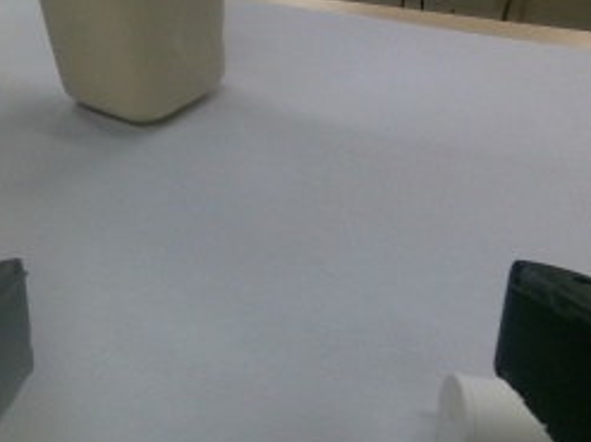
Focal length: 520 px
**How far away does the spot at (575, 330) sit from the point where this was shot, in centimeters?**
8.1

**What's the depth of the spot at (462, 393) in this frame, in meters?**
0.136

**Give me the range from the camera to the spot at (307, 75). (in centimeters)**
34.1

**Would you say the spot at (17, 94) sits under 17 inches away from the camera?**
Yes

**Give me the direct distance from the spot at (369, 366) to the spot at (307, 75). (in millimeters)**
223

